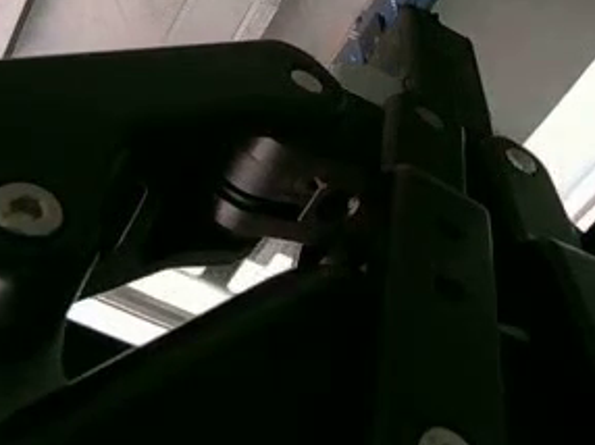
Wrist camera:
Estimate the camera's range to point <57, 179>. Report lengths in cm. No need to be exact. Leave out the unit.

8

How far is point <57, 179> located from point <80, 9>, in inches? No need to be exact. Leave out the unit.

5

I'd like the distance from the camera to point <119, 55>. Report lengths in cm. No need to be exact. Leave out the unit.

10

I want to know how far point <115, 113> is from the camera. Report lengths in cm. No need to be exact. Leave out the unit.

9

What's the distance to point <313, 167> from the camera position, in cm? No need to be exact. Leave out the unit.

11

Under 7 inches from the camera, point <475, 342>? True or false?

true

